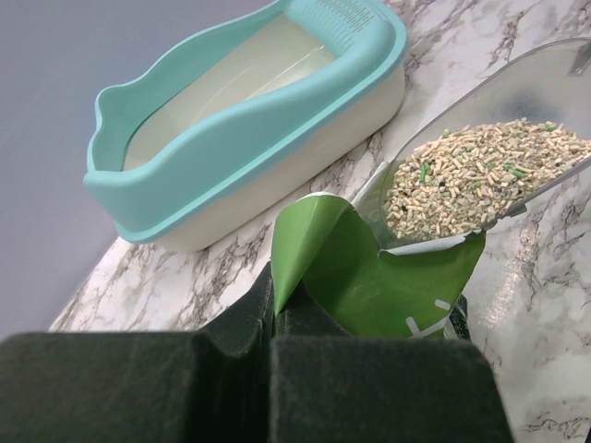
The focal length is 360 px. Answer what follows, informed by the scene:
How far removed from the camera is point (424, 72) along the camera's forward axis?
0.504 meters

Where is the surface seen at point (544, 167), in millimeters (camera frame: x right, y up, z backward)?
(110, 26, -159)

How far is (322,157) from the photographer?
0.470 metres

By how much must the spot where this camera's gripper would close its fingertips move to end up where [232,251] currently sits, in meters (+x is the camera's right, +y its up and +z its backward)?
(-0.087, -0.018, -0.364)

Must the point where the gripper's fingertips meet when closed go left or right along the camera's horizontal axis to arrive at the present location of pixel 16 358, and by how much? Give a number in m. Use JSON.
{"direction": "left", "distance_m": 0.019}

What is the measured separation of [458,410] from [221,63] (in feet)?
2.286

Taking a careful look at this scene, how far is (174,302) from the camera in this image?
0.518m

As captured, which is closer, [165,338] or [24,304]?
[165,338]

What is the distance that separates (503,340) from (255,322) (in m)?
0.289

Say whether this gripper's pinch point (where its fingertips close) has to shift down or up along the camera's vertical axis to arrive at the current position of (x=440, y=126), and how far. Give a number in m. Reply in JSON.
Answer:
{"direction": "up", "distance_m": 0.069}

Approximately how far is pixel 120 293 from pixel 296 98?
17.04 inches

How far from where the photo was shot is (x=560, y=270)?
304 millimetres

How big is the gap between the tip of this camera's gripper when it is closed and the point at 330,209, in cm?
4.9

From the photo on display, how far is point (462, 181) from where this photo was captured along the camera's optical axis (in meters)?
0.172

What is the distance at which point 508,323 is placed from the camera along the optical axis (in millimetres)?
304

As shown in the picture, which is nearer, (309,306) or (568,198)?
(309,306)

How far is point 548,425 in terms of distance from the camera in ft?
0.851

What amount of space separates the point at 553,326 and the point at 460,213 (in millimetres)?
196

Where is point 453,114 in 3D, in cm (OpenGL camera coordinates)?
(7.8, 5.6, -18.1)

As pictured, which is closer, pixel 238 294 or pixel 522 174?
pixel 522 174

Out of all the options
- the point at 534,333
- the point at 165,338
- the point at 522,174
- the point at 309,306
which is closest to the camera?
the point at 165,338

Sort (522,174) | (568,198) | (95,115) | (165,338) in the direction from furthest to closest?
(95,115)
(568,198)
(522,174)
(165,338)

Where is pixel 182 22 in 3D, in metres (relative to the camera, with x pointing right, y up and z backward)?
(-0.214, 0.377, -0.663)

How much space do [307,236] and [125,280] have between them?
1.940 ft

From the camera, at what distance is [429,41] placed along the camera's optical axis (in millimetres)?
531

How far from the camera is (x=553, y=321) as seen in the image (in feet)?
0.947

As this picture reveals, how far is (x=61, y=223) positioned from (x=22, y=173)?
10.3 centimetres
